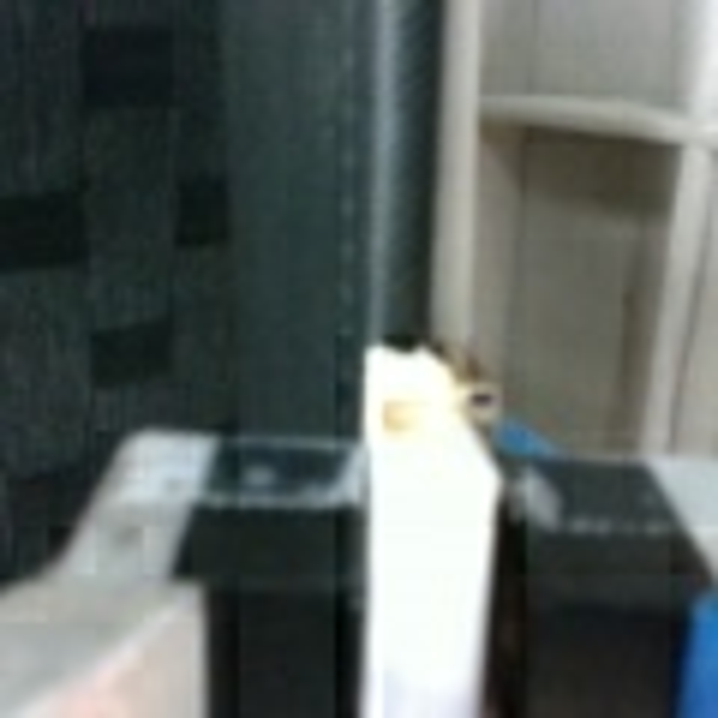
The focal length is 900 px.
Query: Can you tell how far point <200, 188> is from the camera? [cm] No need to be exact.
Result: 37 centimetres
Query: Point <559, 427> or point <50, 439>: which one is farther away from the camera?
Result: point <50, 439>
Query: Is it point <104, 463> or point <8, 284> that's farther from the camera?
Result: point <104, 463>
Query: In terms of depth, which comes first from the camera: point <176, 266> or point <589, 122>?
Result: point <589, 122>
